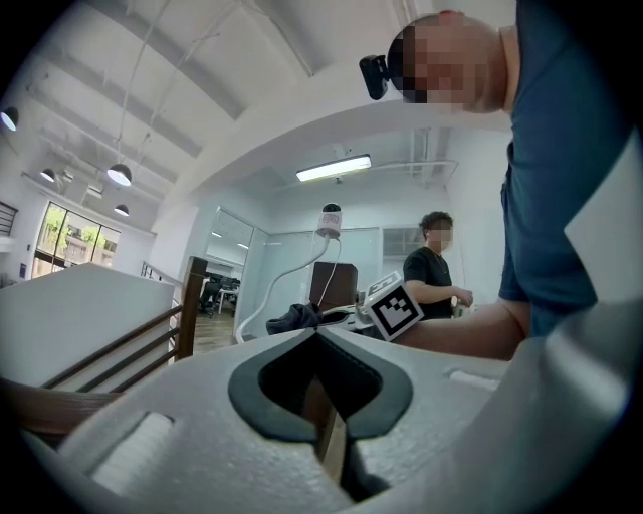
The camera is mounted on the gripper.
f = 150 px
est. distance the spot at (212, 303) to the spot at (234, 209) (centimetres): 296
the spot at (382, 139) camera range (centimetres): 193
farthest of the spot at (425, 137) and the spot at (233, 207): spot at (233, 207)
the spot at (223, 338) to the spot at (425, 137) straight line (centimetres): 476
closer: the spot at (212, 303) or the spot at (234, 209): spot at (234, 209)
